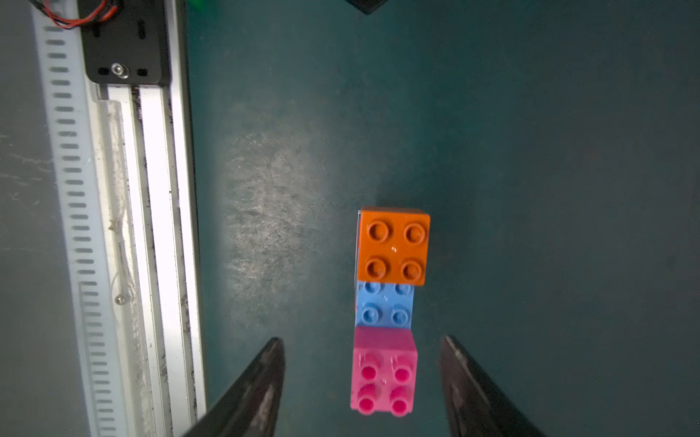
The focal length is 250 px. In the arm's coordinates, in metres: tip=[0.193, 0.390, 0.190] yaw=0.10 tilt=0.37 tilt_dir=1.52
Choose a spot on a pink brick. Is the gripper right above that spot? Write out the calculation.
Pink brick: pixel (382, 375)
Spot straight below the gripper: (350, 308)
Offset right in the image ≈ 0.016 m
Offset up in the image ≈ -0.026 m
Image right, in the arm's axes = (cos(yaw), sin(yaw)) = (cos(0.10), sin(0.10)) = (0.995, 0.100)
Image up, in the arm's axes = (-sin(yaw), cos(yaw)) = (-0.100, 0.995)
Move = offset right × image right + offset up × image up = 0.016 × (0.995, 0.100) + (-0.026) × (-0.100, 0.995) = (0.019, -0.024) m
New position = tip + move = (0.193, 0.390) + (0.019, -0.024) = (0.212, 0.366) m
Length of the move = √(0.019² + (-0.024)²) = 0.031 m
Lined up (within 0.02 m)? 0.031 ≥ 0.02, so no
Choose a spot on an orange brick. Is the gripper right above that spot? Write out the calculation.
Orange brick: pixel (394, 245)
Spot straight below the gripper: (350, 308)
Offset right in the image ≈ 0.020 m
Offset up in the image ≈ 0.036 m
Image right, in the arm's axes = (cos(yaw), sin(yaw)) = (cos(0.10), sin(0.10)) = (0.995, 0.100)
Image up, in the arm's axes = (-sin(yaw), cos(yaw)) = (-0.100, 0.995)
Move = offset right × image right + offset up × image up = 0.020 × (0.995, 0.100) + 0.036 × (-0.100, 0.995) = (0.016, 0.038) m
New position = tip + move = (0.193, 0.390) + (0.016, 0.038) = (0.209, 0.428) m
Length of the move = √(0.016² + 0.038²) = 0.041 m
Lined up (within 0.02 m)? 0.041 ≥ 0.02, so no
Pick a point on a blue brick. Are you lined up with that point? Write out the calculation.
Blue brick: pixel (385, 306)
Spot straight below the gripper: (350, 308)
Offset right in the image ≈ 0.019 m
Offset up in the image ≈ 0.000 m
Image right, in the arm's axes = (cos(yaw), sin(yaw)) = (cos(0.10), sin(0.10)) = (0.995, 0.100)
Image up, in the arm's axes = (-sin(yaw), cos(yaw)) = (-0.100, 0.995)
Move = offset right × image right + offset up × image up = 0.019 × (0.995, 0.100) + 0.000 × (-0.100, 0.995) = (0.019, 0.002) m
New position = tip + move = (0.193, 0.390) + (0.019, 0.002) = (0.212, 0.392) m
Length of the move = √(0.019² + 0.002²) = 0.019 m
Lined up (within 0.02 m)? 0.019 < 0.02, so yes
